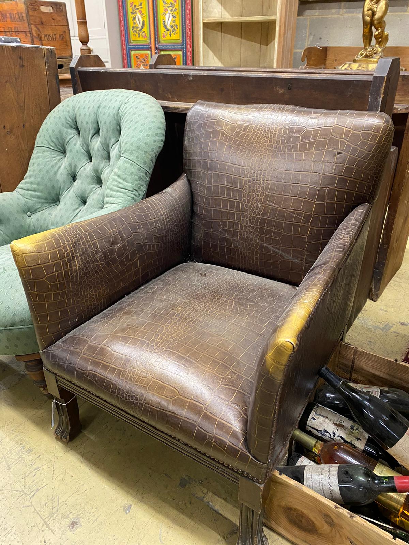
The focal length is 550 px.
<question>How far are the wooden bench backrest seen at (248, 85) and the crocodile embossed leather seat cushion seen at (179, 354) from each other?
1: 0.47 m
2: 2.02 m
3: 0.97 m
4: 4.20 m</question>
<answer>3</answer>
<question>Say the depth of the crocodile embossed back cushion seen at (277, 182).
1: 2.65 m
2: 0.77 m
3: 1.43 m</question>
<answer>3</answer>
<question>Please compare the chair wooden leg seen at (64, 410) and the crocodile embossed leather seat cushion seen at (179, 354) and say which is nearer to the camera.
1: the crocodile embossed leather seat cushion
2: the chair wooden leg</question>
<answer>1</answer>
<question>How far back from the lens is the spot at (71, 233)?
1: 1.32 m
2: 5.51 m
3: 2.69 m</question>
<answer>1</answer>
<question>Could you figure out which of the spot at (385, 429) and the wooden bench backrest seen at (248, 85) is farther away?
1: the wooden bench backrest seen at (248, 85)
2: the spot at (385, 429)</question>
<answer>1</answer>
